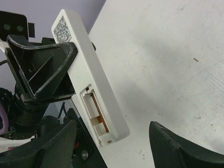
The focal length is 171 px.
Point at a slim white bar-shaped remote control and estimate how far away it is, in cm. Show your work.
Position in the image: (91, 82)
Endpoints: (61, 10), (114, 141)
Apparent span = √((114 − 61)² + (141 − 10)²) = 141 px
Actual span ≈ 14.7 cm
Depth = focal length × actual span / apparent span = 171 × 14.7 / 141 = 17.8 cm
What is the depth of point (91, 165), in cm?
51.1
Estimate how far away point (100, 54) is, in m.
0.548
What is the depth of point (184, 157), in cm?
7.7
